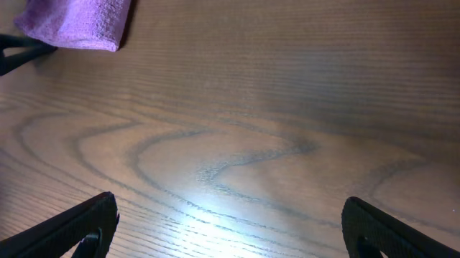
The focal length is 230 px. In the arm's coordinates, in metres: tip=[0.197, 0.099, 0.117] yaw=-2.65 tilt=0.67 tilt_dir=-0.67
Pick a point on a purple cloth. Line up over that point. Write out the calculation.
Purple cloth: at (70, 24)
Where the gripper would land: (270, 189)
Gap right in the picture ≈ -0.234 m
Gap up in the picture ≈ 0.192 m
Picture right, in the arm's axes = (cos(yaw), sin(yaw)) = (cos(-2.65), sin(-2.65)) = (-0.882, -0.472)
Picture up, in the arm's axes = (-sin(yaw), cos(yaw)) = (0.472, -0.882)
Move = gap right · picture right + gap up · picture up = -0.234 · (-0.882, -0.472) + 0.192 · (0.472, -0.882) = (0.297, -0.059) m
Goal = tip + move = (0.197, 0.099) + (0.297, -0.059) = (0.494, 0.040) m
Distance to move = √(0.297² + (-0.059)²) = 0.303 m
Lined up before moving (within 0.02 m)? 0.303 ≥ 0.02, so no
